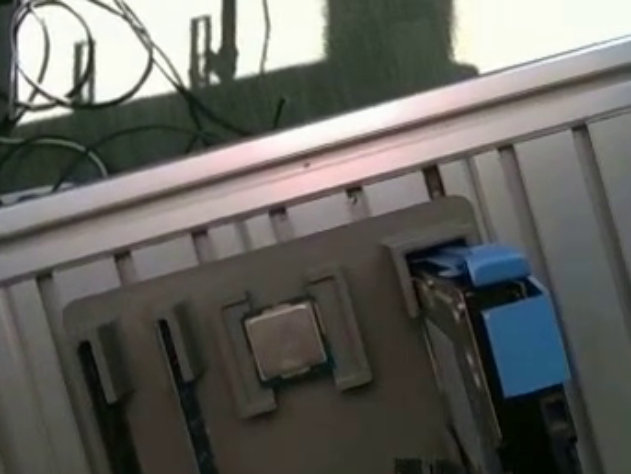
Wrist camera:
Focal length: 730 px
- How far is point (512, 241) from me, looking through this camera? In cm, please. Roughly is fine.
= 36
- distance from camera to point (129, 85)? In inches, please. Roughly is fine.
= 48
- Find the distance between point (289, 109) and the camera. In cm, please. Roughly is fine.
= 121
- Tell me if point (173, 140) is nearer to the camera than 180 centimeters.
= yep
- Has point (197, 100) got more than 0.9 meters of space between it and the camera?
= yep
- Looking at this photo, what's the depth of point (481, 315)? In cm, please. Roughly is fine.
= 21
